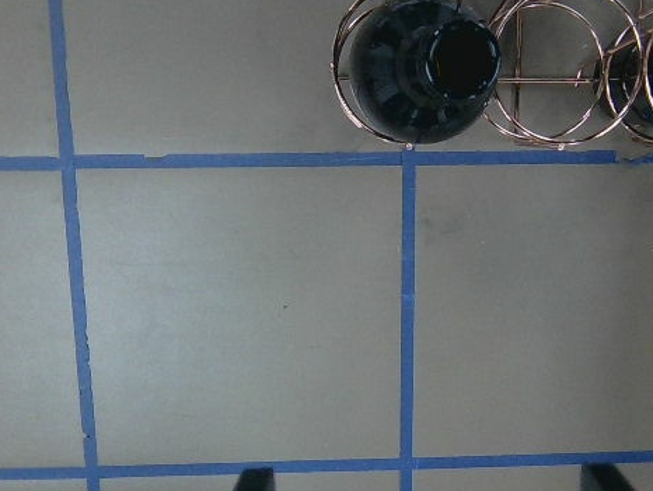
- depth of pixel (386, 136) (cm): 34.0
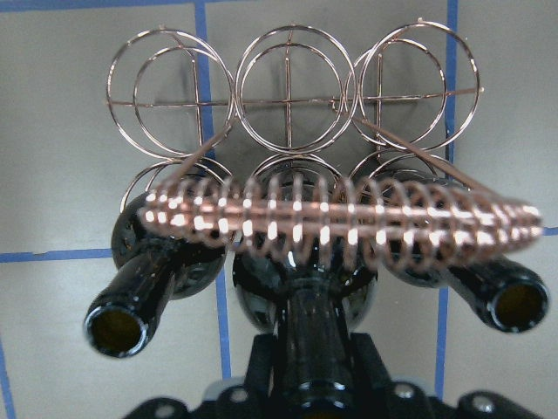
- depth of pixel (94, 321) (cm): 16.9
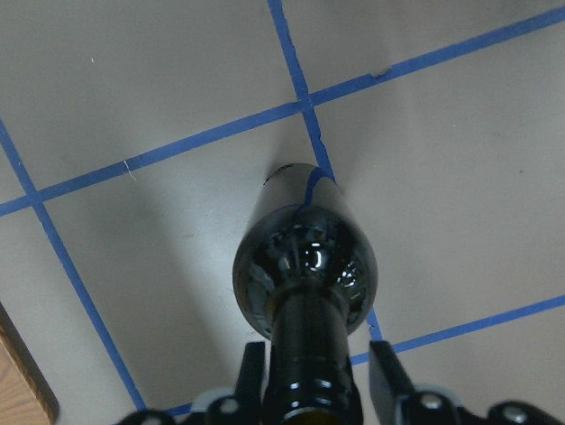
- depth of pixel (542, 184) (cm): 34.2
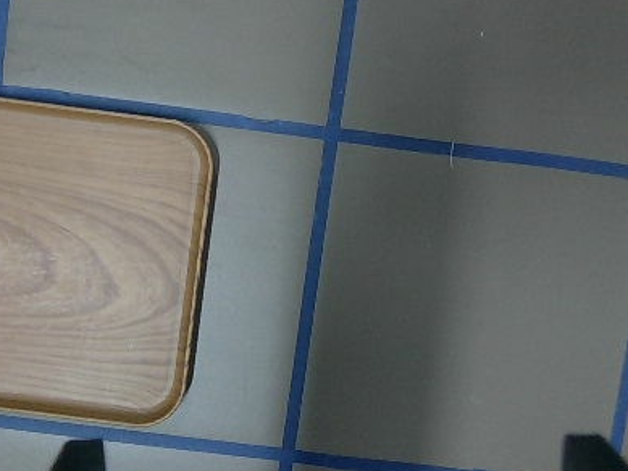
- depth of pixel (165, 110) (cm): 52.5
